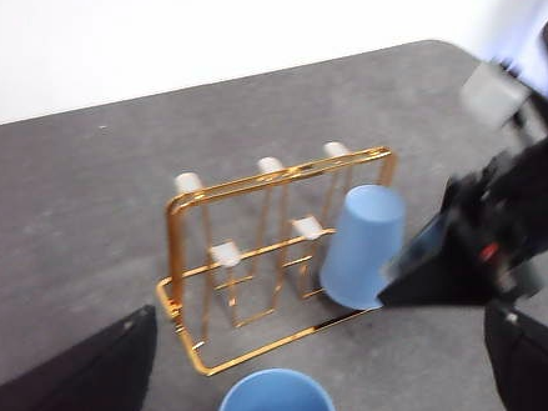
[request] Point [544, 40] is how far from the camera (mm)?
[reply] Estimated at 297 millimetres.
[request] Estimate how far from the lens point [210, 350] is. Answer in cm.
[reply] Its depth is about 57 centimetres.
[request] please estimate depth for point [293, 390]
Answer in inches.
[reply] The depth is 17 inches.
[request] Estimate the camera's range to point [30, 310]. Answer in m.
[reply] Around 0.59 metres.
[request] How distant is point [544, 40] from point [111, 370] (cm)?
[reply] approx 28 centimetres
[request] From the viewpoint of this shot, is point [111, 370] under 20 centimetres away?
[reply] Yes
